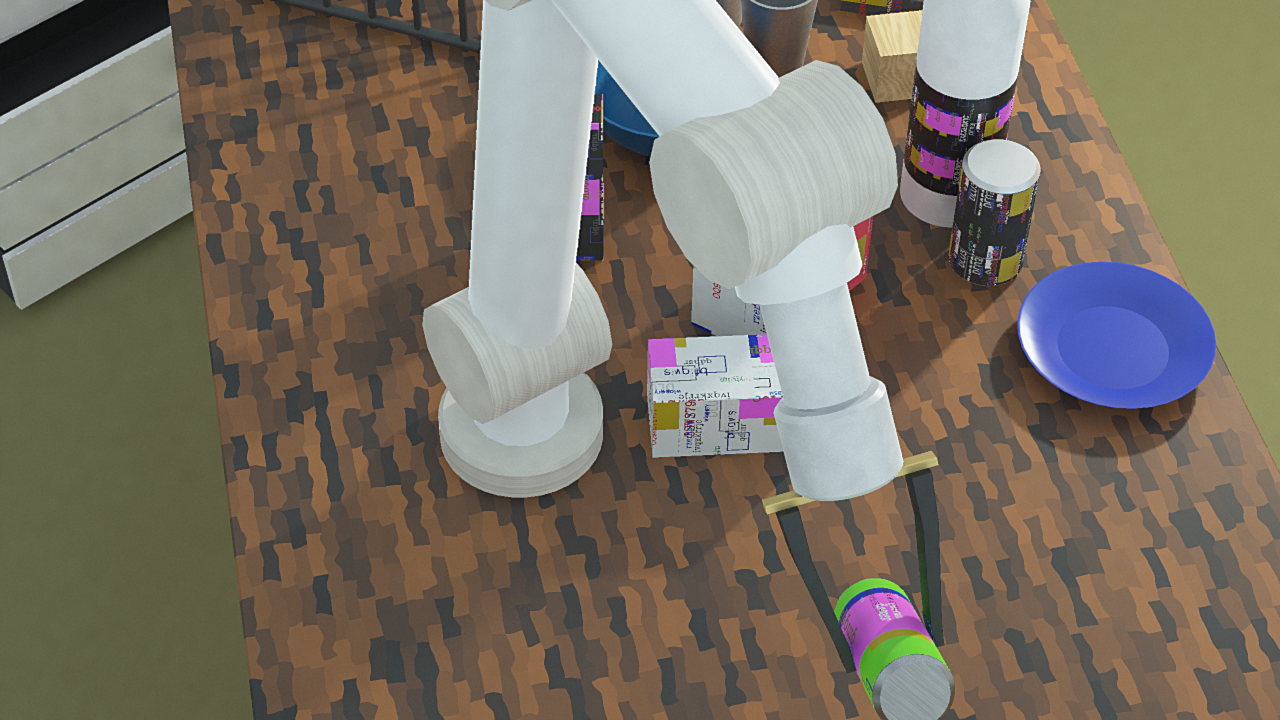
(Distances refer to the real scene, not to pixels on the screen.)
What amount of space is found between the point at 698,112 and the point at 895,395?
2.071ft

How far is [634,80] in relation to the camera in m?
1.43

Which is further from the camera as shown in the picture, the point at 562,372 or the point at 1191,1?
the point at 1191,1

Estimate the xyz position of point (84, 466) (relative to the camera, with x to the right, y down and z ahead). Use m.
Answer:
(-0.705, 0.135, 2.983)

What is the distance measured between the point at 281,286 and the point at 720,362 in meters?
0.41

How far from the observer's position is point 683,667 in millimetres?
1801

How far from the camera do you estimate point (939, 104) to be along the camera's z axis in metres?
2.01

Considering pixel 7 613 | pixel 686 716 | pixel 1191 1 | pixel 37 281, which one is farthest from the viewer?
pixel 1191 1

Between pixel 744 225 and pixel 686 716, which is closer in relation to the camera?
pixel 744 225

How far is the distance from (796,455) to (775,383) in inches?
17.00

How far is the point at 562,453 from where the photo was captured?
6.213 feet

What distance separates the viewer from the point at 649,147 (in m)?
2.11

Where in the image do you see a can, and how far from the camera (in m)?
(894,652), 1.477 m

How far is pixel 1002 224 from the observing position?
6.574 ft

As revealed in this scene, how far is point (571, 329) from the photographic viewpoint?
1.82 metres

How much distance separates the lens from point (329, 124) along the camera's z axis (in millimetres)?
2198

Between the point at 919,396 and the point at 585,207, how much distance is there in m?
0.33

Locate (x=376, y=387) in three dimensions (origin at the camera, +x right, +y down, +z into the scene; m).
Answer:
(-0.223, 0.023, 1.985)
